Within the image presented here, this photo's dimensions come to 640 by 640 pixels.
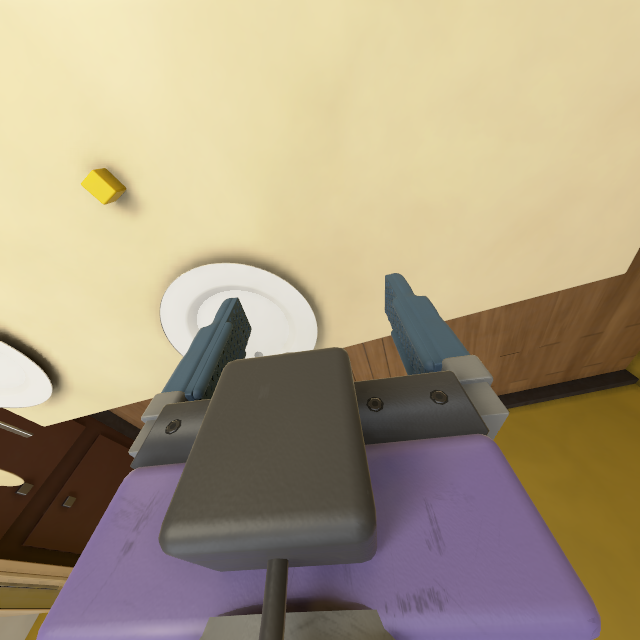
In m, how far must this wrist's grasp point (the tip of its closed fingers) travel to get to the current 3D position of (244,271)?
0.21

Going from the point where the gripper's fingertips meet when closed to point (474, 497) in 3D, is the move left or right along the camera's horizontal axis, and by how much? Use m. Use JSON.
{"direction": "right", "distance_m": 0.035}

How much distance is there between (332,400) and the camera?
0.147 ft

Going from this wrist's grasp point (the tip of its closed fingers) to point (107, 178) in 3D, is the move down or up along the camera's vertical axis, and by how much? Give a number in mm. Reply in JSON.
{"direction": "up", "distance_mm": 147}

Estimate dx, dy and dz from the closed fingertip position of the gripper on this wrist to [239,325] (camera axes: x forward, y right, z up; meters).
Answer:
(-0.009, -0.047, -0.015)

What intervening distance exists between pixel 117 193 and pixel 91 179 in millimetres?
23

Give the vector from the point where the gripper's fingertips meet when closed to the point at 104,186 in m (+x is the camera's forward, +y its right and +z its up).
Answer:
(0.101, -0.235, 0.137)

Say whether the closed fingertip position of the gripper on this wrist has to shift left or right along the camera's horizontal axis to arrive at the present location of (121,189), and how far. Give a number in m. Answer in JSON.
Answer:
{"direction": "left", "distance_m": 0.226}

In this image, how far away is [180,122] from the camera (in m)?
0.25

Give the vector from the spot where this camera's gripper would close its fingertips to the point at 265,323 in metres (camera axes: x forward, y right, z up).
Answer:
(0.252, -0.091, -0.017)

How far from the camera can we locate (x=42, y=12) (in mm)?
199

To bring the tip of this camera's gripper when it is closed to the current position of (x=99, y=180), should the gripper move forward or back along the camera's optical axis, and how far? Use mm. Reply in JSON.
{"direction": "forward", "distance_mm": 98}

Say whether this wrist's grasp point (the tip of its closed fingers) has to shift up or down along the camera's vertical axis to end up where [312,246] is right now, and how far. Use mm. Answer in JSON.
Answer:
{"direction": "up", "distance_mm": 94}

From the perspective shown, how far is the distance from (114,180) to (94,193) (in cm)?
2.6

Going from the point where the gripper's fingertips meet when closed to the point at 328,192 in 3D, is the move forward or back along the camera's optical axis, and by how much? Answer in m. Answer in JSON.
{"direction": "forward", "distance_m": 0.135}

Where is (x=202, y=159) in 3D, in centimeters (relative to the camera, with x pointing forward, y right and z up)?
(26.6, -13.4, 18.3)

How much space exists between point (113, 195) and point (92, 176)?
0.072 ft

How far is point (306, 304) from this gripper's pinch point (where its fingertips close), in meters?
0.22

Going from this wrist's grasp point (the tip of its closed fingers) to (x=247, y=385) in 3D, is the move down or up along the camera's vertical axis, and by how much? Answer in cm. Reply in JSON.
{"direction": "down", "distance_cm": 2.5}

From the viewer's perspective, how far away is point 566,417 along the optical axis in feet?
5.83
